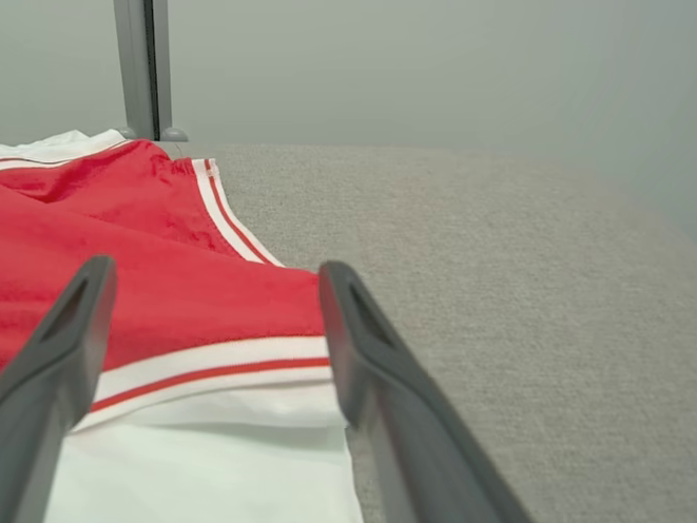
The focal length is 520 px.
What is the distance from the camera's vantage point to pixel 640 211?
42.0 centimetres

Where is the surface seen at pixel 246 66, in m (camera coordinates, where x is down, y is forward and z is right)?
(-0.251, 0.643, -0.129)

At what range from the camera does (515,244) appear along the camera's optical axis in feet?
1.13

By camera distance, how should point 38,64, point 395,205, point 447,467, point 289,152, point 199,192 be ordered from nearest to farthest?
point 447,467 < point 199,192 < point 395,205 < point 289,152 < point 38,64

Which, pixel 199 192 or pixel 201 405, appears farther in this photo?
pixel 199 192

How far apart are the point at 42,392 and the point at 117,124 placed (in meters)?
0.68

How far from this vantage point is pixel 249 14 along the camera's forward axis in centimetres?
60.5

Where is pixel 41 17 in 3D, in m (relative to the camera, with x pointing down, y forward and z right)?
(-0.305, 0.557, -0.372)

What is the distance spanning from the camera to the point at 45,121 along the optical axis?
633mm

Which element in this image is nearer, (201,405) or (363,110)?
(201,405)

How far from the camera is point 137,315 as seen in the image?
195 mm

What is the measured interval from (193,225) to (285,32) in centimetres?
42.4

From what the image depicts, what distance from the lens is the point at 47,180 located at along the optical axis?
289 millimetres

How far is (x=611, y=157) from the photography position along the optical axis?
2.599 feet

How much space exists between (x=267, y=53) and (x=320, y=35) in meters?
0.07

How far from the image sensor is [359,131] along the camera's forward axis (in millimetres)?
719

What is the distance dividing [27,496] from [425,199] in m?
0.34

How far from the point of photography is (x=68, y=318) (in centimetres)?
8.2

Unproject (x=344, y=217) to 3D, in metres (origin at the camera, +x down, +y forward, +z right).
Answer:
(-0.028, 0.336, -0.003)

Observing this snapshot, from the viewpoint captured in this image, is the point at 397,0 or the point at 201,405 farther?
the point at 397,0

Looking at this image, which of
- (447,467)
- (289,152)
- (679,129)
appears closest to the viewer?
(447,467)

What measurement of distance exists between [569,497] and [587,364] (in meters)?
0.08

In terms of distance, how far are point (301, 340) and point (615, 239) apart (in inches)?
10.30
